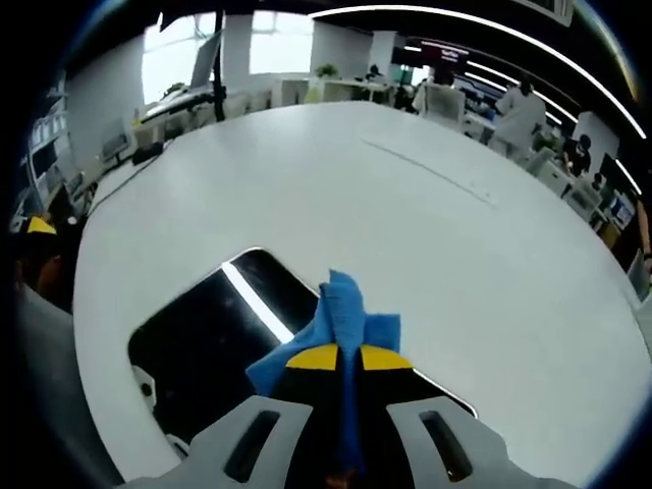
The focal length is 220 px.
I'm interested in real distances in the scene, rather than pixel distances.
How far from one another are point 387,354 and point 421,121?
90.1cm

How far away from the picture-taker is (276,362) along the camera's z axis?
0.367ft

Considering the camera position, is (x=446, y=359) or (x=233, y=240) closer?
(x=446, y=359)

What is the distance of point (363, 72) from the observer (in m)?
4.874

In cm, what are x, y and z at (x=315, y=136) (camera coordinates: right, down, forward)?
(-4.9, -24.4, 41.6)

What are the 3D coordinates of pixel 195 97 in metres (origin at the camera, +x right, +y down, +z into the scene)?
(-0.467, -0.498, 0.451)

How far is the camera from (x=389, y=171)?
1.050 feet

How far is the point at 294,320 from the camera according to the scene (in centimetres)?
14.0

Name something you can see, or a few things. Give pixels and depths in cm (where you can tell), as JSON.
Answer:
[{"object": "blue cloth", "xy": [341, 316], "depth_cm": 12.0}, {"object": "mirror", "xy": [220, 331]}]

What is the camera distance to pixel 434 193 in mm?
293

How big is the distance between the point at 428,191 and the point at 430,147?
0.255 m

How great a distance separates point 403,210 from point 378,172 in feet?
0.315

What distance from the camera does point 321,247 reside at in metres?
0.196

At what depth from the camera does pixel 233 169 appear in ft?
0.952

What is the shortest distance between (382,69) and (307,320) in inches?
264.95

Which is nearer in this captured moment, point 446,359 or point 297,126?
point 446,359

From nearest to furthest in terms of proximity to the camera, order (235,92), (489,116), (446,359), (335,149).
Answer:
(446,359)
(335,149)
(235,92)
(489,116)

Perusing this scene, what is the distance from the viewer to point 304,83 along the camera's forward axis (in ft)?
11.695
